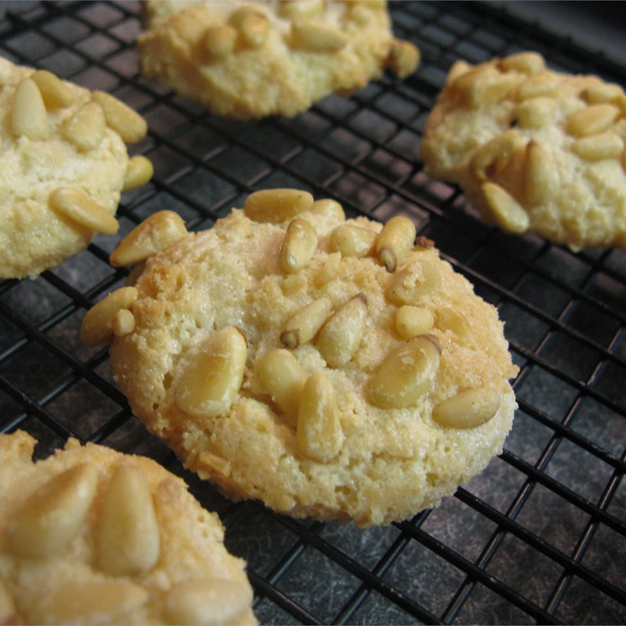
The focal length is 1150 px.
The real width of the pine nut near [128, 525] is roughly 0.6cm.
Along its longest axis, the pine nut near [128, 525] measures 1.2cm.
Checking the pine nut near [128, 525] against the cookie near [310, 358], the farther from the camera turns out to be the cookie.
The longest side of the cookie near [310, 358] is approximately 5.4cm.
